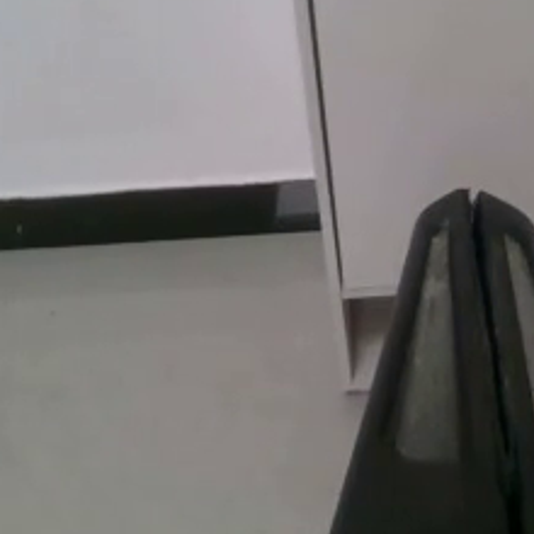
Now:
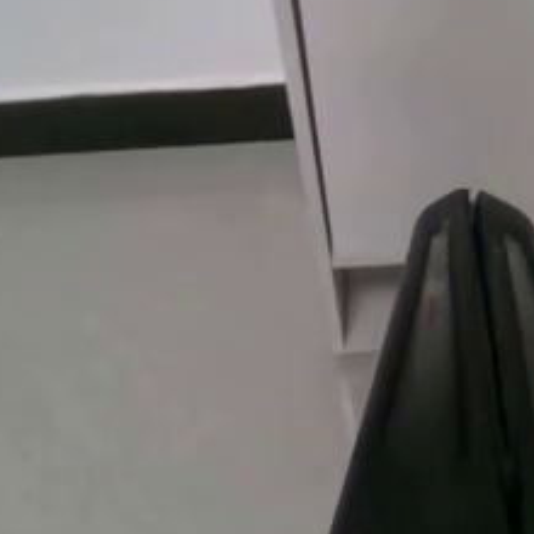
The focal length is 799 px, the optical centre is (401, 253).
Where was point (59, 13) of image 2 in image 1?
[125, 120]
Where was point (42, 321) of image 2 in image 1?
[93, 371]
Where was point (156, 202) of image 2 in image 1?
[193, 279]
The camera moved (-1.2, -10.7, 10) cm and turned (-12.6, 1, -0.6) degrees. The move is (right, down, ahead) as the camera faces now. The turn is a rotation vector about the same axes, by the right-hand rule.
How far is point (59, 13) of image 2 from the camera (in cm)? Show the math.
Same point in image 1: (125, 120)
Lens distortion: small
With the camera's turn undone = (125, 120) rotated by (12.6, -1, 0.6) degrees = (93, -75)
Shift in y = -75 − 13 = -88 px
Pixels from centre = -75 − 253 = -328 px
Depth = (focal length × move down − pixels from centre × move ahead) ÷ shift = (799 × (-10.7) − (-328) × 10) ÷ (-88) = (-8549.3 − (-3280)) ÷ (-88) = -5269.3 ÷ (-88) = 59.9 cm
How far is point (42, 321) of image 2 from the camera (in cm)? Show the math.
Same point in image 1: (93, 371)
Lens distortion: small
With the camera's turn undone = (93, 371) rotated by (12.6, -1, 0.6) degrees = (79, 191)
Shift in y = 191 − 321 = -130 px
Pixels from centre = 191 − 253 = -62 px
Depth = (focal length × move down − pixels from centre × move ahead) ÷ shift = (799 × (-10.7) − (-62) × 10) ÷ (-130) = (-8549.3 − (-620)) ÷ (-130) = -7929.3 ÷ (-130) = 61.0 cm
